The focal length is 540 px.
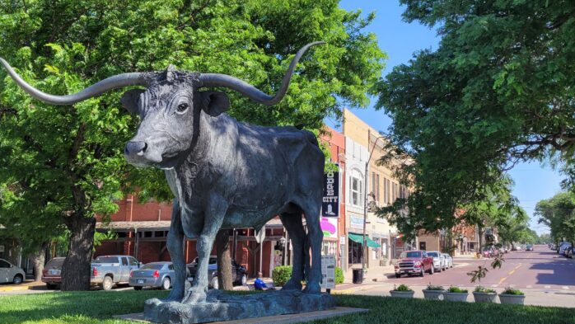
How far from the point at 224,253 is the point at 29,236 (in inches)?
248

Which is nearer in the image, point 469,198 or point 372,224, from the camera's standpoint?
point 469,198

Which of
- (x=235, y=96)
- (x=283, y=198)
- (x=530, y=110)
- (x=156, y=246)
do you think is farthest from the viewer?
(x=156, y=246)

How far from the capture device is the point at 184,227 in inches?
267

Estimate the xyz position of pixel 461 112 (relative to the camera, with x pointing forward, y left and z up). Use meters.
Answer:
(8.56, -2.83, 0.80)

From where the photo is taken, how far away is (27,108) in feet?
37.9

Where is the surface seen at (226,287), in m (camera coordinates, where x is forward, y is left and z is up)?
(17.59, 1.93, -4.04)

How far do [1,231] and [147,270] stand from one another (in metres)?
13.7

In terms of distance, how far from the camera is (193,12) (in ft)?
48.3

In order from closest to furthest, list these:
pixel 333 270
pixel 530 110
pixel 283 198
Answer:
pixel 283 198
pixel 530 110
pixel 333 270

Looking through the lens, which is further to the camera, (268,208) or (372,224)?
(372,224)

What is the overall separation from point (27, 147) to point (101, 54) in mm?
3355

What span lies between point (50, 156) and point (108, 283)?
52.3ft

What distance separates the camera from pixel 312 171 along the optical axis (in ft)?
27.1

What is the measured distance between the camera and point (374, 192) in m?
47.8

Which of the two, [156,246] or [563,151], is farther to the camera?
[156,246]

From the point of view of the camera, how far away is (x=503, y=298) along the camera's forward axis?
13905 millimetres

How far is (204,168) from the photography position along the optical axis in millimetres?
6534

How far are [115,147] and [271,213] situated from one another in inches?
298

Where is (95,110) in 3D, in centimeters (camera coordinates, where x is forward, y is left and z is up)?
(1117, 385, 105)

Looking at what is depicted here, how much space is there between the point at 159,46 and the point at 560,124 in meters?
8.63

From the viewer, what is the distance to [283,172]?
7704 mm

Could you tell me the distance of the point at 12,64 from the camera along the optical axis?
11981mm
